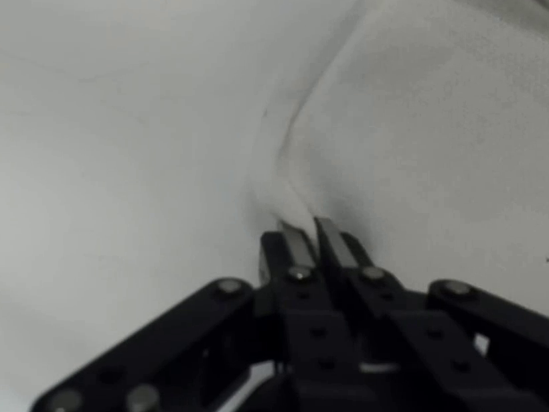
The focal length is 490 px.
Query: Depth to the point at 150,73, please. In centimetres, please.
Result: Around 17.6cm.
Query: Depth to the towel located at 481,144, please. In centimetres, please.
Result: Around 16.9cm.
Query: Depth to the point at 339,168, please. In centimetres, please.
Result: Around 17.2cm.
Query: Depth to the point at 133,285, please. In centimetres, please.
Result: Around 18.4cm.
Query: Depth to the point at 10,32, please. In centimetres, please.
Result: Around 17.8cm.
